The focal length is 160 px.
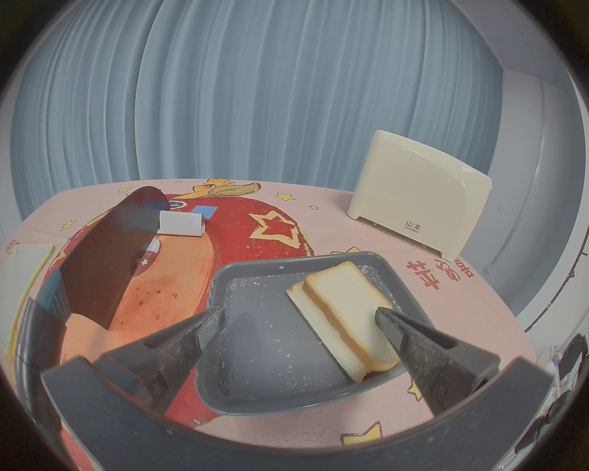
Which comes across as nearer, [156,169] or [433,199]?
[433,199]

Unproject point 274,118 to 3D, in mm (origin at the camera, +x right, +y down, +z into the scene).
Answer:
(-96, -582, 681)

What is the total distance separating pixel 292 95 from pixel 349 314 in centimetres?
90.7

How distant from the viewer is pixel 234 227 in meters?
0.199

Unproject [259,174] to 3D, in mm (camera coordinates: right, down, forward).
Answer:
(-193, -335, 840)

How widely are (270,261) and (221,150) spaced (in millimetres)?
830

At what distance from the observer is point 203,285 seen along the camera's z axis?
4.72 inches

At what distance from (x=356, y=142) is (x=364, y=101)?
0.251 m

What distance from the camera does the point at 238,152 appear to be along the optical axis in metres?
0.748

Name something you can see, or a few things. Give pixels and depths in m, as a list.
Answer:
- tray [263, 355]: 0.078 m

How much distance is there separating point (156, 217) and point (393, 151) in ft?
1.080

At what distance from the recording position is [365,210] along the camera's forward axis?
263mm

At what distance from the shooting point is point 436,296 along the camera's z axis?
0.471 feet

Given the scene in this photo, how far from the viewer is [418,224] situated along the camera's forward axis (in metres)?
0.221

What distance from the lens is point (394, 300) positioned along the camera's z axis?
130 millimetres

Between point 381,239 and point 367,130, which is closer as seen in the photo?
point 381,239

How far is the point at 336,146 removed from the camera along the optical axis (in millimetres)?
834
